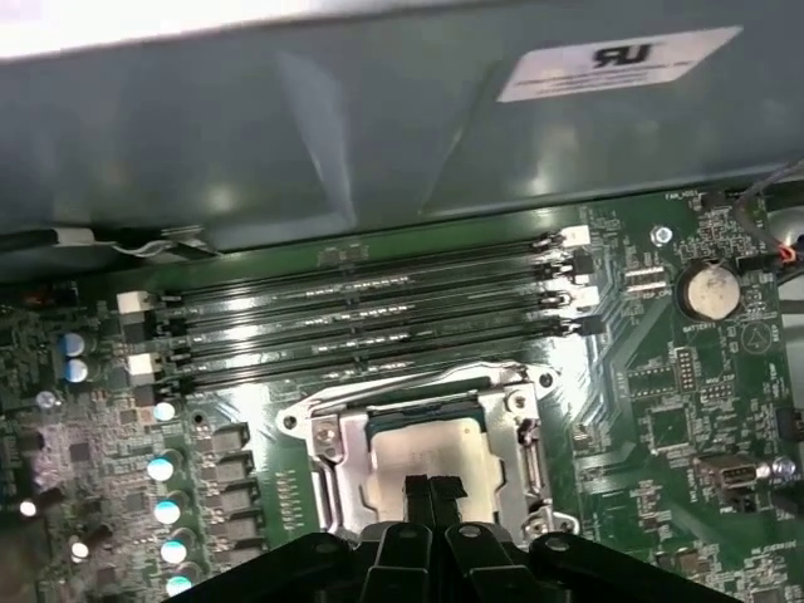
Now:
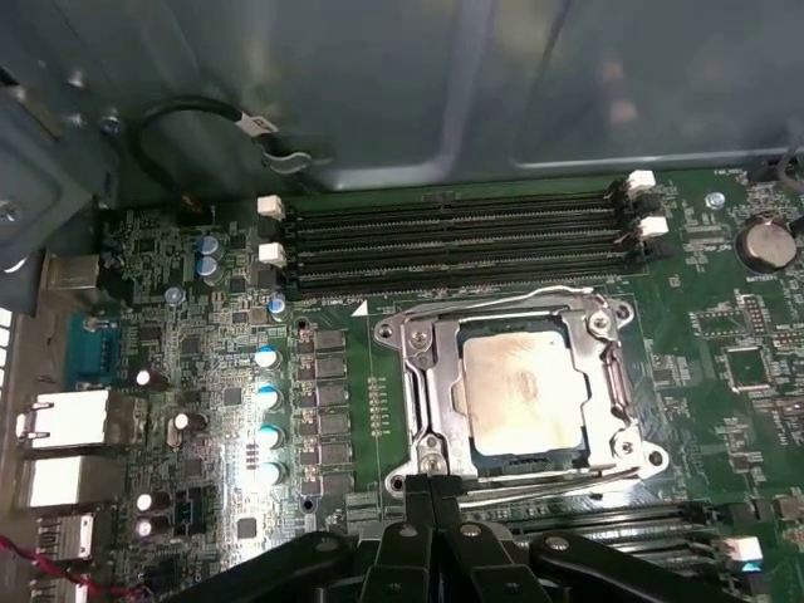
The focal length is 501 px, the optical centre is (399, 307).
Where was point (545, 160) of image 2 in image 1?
[465, 206]
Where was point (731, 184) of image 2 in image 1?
[683, 210]
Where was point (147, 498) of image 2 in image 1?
out of view
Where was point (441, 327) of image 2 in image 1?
[348, 423]
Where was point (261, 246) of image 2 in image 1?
[132, 358]
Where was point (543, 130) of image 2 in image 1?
[456, 195]
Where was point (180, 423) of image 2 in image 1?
[79, 550]
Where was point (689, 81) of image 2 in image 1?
[632, 154]
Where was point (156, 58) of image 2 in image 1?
out of view
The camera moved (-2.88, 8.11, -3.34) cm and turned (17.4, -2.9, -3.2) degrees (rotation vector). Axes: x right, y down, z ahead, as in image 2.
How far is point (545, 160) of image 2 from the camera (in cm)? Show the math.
Same point in image 1: (465, 206)
Lens distortion: small
Corrected for the turn = (465, 206) rotated by (-17.4, 2.9, 3.2) degrees = (491, 364)
Shift in y = 364 - 160 = 204 px
Pixels from centre = 364 - 307 = 57 px
Depth = (focal length * move down - pixels from centre * move ahead) / shift = (501 * 8.11 - 57 * (-3.34)) / 204 = (4063.11 - (-190.38)) / 204 = 4253.49 / 204 = 20.9 cm
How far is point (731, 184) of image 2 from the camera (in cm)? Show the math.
Same point in image 1: (683, 210)
Lens distortion: small
Corrected for the turn = (683, 210) rotated by (-17.4, 2.9, 3.2) degrees = (716, 380)
Shift in y = 380 - 184 = 196 px
Pixels from centre = 380 - 307 = 73 px
Depth = (focal length * move down - pixels from centre * move ahead) / shift = (501 * 8.11 - 73 * (-3.34)) / 196 = (4063.11 - (-243.82)) / 196 = 4306.93 / 196 = 22.0 cm
